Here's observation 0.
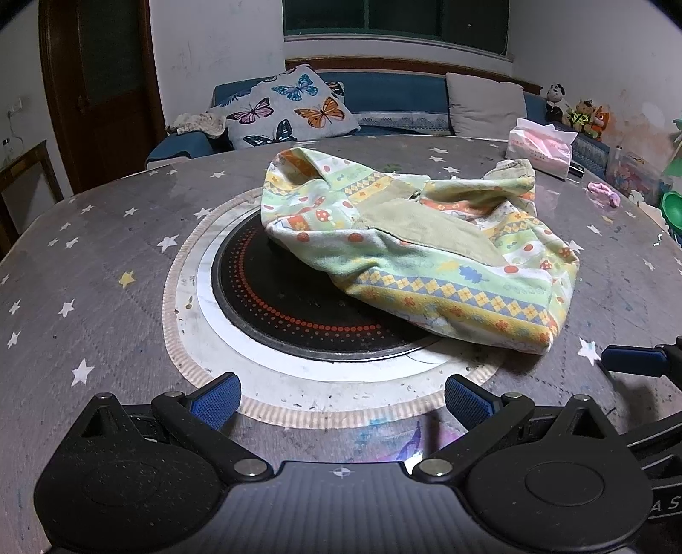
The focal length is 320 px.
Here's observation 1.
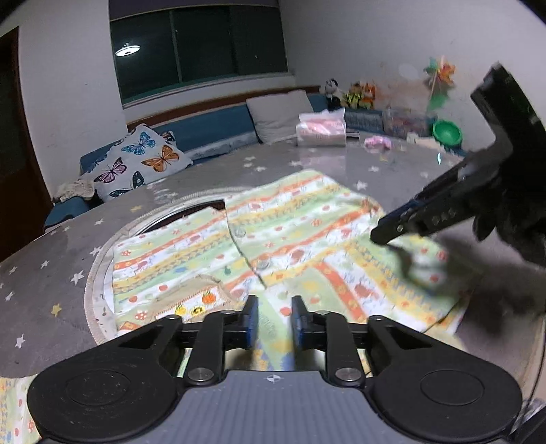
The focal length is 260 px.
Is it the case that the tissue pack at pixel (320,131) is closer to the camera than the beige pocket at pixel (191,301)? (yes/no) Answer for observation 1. No.
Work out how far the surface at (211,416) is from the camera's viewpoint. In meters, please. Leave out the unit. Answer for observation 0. 0.110
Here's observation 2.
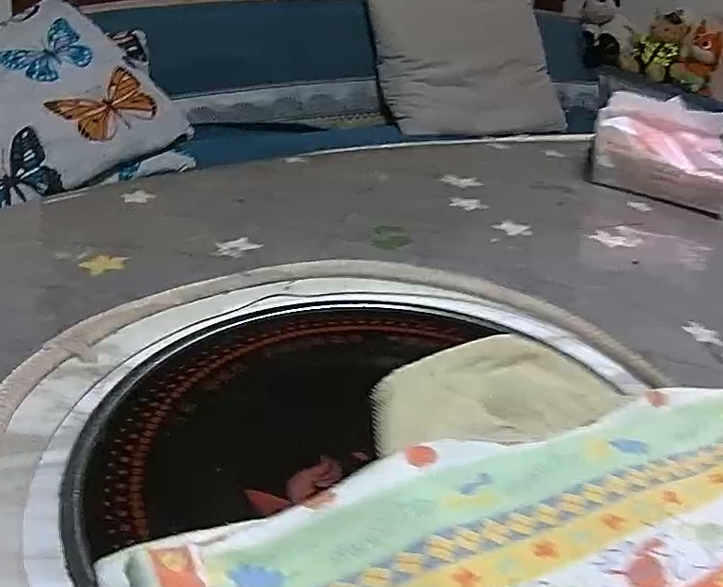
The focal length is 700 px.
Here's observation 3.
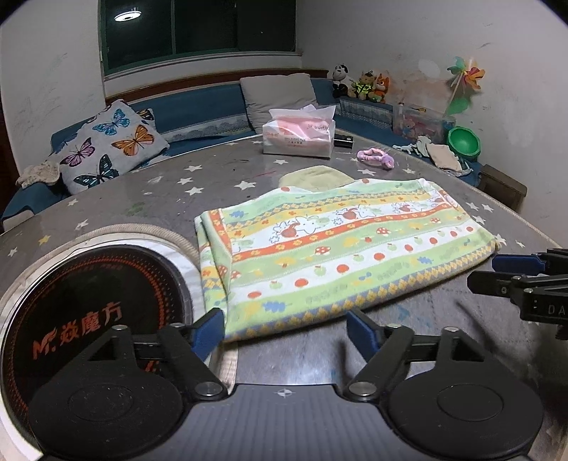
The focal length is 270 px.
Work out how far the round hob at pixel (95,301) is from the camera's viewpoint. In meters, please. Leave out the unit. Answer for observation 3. 0.196
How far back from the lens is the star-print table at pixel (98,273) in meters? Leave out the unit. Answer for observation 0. 0.257
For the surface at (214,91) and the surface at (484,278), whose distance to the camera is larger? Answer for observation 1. surface at (214,91)
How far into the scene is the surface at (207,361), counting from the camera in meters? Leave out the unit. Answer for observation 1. 0.066
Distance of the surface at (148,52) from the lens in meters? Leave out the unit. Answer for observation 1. 1.739
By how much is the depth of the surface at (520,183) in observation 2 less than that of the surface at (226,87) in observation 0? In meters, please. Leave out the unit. 0.851
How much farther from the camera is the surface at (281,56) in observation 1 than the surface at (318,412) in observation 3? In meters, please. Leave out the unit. 2.418
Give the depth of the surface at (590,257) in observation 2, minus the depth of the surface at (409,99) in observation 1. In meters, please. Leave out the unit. -1.267
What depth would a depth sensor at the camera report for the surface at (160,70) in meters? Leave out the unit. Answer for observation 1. 1.897
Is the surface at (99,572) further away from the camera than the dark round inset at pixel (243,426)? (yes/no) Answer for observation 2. No.
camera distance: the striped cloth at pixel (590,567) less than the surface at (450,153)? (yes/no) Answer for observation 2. Yes.
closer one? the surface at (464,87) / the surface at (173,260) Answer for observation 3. surface at (173,260)
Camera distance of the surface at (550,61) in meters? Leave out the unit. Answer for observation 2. 2.252
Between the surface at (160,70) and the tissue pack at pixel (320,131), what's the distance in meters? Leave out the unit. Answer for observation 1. 2.281
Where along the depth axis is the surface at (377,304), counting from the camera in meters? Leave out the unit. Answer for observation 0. 0.208
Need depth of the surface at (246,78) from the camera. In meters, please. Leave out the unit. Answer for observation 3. 1.570
